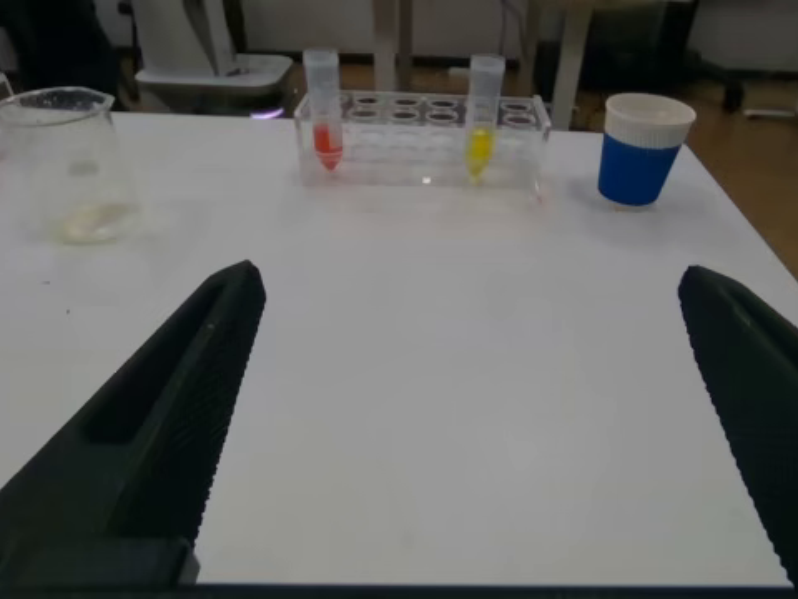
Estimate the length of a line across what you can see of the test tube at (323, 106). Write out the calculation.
Physical span ~ 10.9 cm
Edge pixels: (320, 49), (328, 169)
Span in the image = sqrt((328 - 320)**2 + (169 - 49)**2) = 120 px
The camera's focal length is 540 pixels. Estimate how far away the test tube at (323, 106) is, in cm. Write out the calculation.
Depth = focal length * physical span / span in the image = 540 * 10.9 / 120 = 49.0 cm
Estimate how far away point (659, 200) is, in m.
0.548
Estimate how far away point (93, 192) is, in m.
0.439
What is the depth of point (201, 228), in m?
0.483
